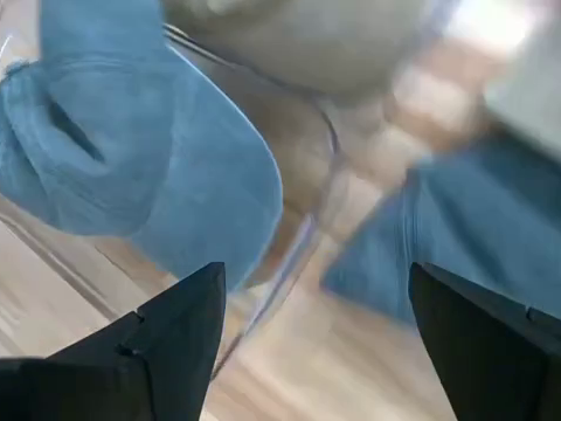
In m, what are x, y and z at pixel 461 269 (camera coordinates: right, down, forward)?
(0.089, 0.029, 0.184)

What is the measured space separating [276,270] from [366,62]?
0.540 ft

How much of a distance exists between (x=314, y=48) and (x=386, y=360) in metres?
0.216

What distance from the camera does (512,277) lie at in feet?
0.578

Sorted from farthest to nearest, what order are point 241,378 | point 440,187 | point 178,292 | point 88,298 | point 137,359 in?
point 88,298 → point 241,378 → point 440,187 → point 178,292 → point 137,359

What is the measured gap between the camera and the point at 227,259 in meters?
0.243

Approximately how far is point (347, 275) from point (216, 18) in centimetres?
17.1

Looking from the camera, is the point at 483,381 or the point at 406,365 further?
the point at 406,365

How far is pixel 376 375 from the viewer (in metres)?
0.265

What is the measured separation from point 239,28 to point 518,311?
0.217 m

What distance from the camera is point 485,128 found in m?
0.251

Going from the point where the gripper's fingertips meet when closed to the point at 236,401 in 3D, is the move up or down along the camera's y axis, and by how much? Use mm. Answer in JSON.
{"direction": "down", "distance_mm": 132}

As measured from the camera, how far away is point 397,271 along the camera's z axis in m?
0.193

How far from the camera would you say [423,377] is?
0.837 feet

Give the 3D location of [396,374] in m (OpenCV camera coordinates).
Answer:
(0.081, 0.114, 0.261)

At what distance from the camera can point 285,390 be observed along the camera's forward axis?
286mm

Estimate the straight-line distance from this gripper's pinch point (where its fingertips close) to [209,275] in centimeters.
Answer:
3.4

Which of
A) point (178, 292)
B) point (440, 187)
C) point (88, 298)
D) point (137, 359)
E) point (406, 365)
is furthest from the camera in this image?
point (88, 298)

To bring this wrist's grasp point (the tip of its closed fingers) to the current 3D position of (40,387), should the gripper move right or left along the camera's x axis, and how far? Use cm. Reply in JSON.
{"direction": "left", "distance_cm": 3.5}

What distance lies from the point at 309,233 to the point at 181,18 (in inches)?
6.69

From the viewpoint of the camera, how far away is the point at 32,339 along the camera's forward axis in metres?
0.370

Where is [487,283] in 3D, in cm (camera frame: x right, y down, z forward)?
(10.0, 3.5, 18.0)

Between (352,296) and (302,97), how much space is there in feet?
0.534

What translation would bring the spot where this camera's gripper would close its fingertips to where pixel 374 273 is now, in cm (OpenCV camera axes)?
(3.7, 1.4, 8.8)

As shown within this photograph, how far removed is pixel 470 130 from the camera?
254 millimetres

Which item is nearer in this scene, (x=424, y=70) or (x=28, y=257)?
(x=424, y=70)
